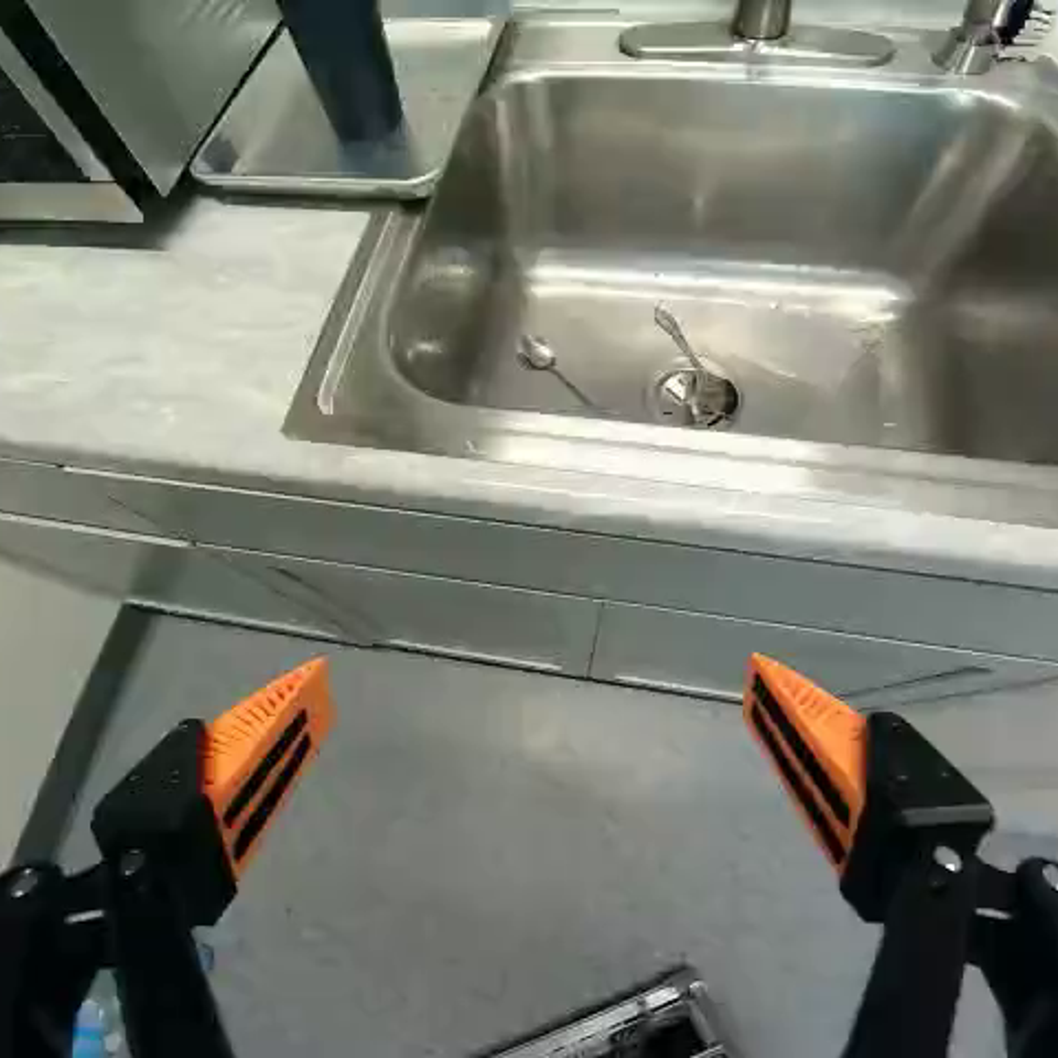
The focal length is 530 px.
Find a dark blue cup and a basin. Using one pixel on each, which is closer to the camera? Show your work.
Dark blue cup: at (338, 67), depth ≈ 43.2 cm
Basin: at (799, 221), depth ≈ 59.1 cm
Compare the depths: 43.2 < 59.1
Closer to the camera: dark blue cup
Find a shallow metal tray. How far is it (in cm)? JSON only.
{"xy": [258, 153], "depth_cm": 46.9}
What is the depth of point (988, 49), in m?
0.45
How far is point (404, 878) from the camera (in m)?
1.04
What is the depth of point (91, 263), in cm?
46.5
